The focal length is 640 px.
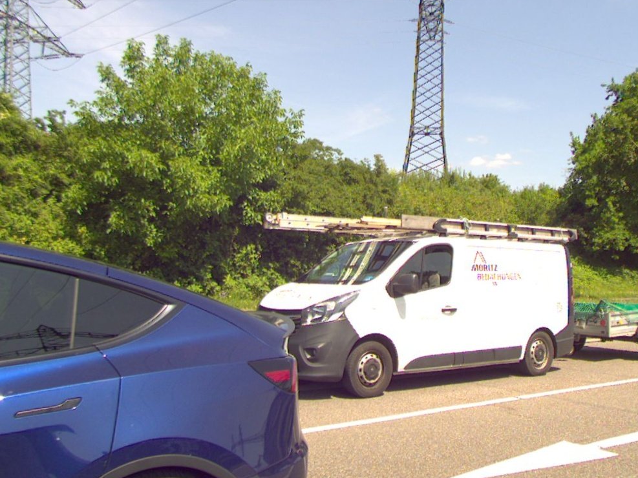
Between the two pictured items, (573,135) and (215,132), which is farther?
(573,135)

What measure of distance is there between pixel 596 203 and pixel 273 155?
25.4 m

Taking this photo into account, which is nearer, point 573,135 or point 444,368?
point 444,368

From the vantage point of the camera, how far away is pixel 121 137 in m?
19.0

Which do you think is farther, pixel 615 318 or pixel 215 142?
pixel 215 142

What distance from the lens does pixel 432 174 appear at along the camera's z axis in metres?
36.5

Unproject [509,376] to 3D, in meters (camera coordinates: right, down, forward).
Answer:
(2.66, 1.84, 8.79)

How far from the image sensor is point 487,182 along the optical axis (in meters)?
40.2

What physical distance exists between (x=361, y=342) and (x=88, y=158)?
48.0 feet

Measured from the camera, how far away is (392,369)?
7583mm

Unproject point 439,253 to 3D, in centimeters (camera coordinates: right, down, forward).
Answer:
(165, 19, 867)

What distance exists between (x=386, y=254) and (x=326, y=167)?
1618cm

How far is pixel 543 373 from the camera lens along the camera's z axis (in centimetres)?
909

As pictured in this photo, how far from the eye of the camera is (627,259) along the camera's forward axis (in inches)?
1496

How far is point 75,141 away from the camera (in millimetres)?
21903

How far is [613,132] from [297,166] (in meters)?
10.6

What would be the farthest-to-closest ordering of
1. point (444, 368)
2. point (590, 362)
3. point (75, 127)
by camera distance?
point (75, 127) > point (590, 362) > point (444, 368)

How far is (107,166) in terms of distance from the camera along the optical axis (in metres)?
18.8

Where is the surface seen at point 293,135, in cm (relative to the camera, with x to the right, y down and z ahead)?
(-81, -318, 2088)

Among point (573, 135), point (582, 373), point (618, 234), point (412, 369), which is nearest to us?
point (412, 369)

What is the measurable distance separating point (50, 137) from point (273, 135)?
8.08m

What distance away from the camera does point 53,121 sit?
2148 centimetres

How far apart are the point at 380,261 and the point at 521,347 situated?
229cm
